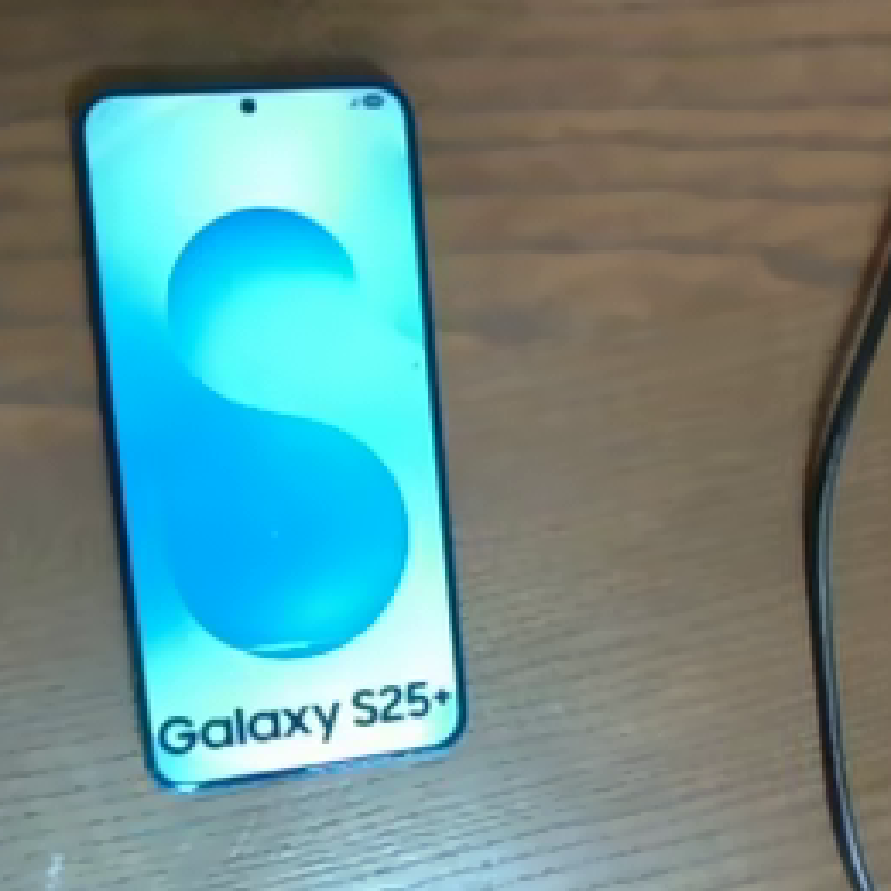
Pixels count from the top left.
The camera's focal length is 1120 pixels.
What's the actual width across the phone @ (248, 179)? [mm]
I'd put it at 74 mm.
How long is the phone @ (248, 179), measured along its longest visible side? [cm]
around 16 cm
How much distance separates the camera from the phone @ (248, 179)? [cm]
Looks like 25 cm.
